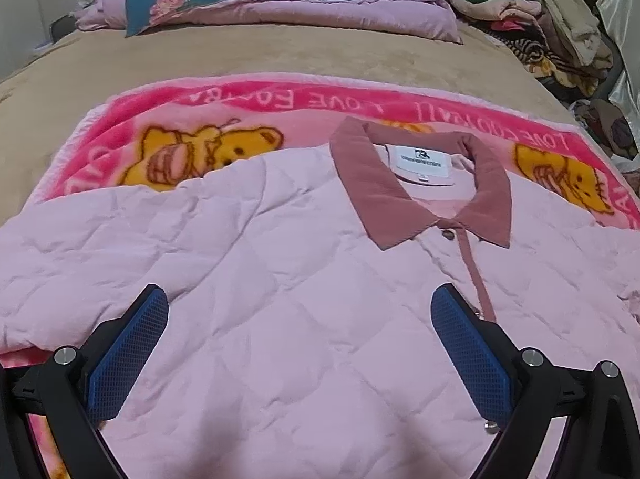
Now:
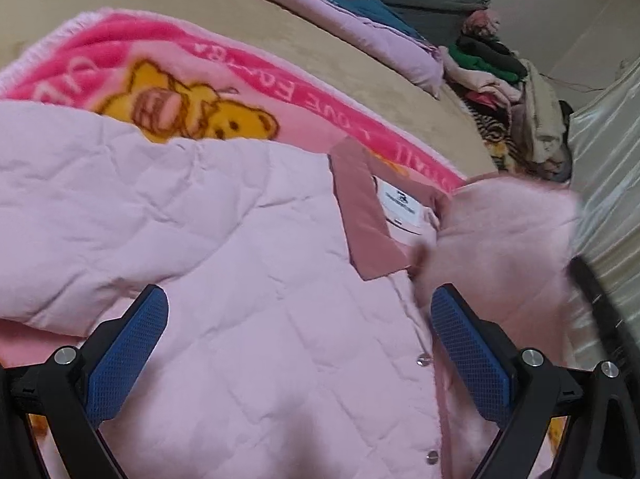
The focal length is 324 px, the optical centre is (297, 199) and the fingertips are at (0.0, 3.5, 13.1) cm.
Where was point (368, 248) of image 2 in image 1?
[381, 217]
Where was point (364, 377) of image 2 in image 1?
[390, 348]
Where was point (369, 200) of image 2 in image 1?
[373, 170]
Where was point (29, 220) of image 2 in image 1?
[69, 279]
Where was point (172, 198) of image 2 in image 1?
[179, 231]
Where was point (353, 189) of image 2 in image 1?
[353, 165]
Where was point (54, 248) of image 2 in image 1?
[87, 293]
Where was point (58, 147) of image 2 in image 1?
[83, 222]
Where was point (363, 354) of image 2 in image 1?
[389, 326]
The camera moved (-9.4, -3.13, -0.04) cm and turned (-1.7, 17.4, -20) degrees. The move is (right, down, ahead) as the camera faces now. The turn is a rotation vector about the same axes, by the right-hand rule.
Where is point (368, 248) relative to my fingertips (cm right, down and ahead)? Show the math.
Match in image 1: (381, 217)
Lens distortion: small
With the camera's turn undone = (381, 217) rotated by (1.7, -17.4, 20) degrees = (273, 217)
Parallax in x = 273 - 368 = -95 px
Pixels from centre = 273 - 297 = -24 px
Depth = (focal length · move right - pixels from centre · move ahead) / parallax = (324 · (-9.4) - (-24) · (-0.04)) / (-95) = (-3045.6 - 0.96) / (-95) = -3046.56 / (-95) = 32.1 cm
Right of the camera ≈ 7.2 cm
Down from the camera ≈ 5.0 cm
From the fingertips = (right, down, depth) - fingertips = (7.2, 5.0, 32.1) - (0.0, 3.5, 13.1) = (7.2, 1.5, 19.0) cm
Between the fingers? no
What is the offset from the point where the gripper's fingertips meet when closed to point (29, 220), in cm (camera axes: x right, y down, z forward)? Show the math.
Match in image 1: (69, 279)
Lens distortion: too large to triangulate
Depth ≈ 15.1 cm
Right of the camera ≈ -16.8 cm
Down from the camera ≈ 1.3 cm
From the fingertips = (right, down, depth) - fingertips = (-16.8, 1.3, 15.1) - (0.0, 3.5, 13.1) = (-16.8, -2.2, 2.0) cm
Between the fingers? no
